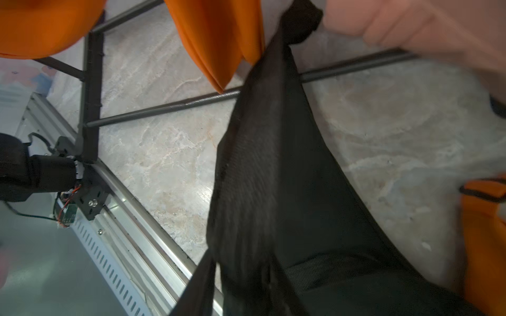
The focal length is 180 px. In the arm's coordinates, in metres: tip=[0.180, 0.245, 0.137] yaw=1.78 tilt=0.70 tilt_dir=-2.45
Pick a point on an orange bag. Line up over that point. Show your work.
Orange bag: pixel (41, 25)
Spot straight below the gripper: (243, 259)
Gap right in the picture ≈ -0.247 m
Gap up in the picture ≈ 0.206 m
Picture right, in the arm's axes = (cos(yaw), sin(yaw)) = (cos(1.78), sin(1.78)) = (-0.208, 0.978)
Picture up, in the arm's axes = (-sin(yaw), cos(yaw)) = (-0.978, -0.208)
Move = gap right · picture right + gap up · picture up = -0.247 · (-0.208, 0.978) + 0.206 · (-0.978, -0.208) = (-0.150, -0.284) m
New position = tip + move = (0.180, 0.245) + (-0.150, -0.284) = (0.030, -0.039) m
Length of the move = √((-0.150)² + (-0.284)²) = 0.321 m
Lined up before the move (within 0.02 m)? 0.321 ≥ 0.02, so no
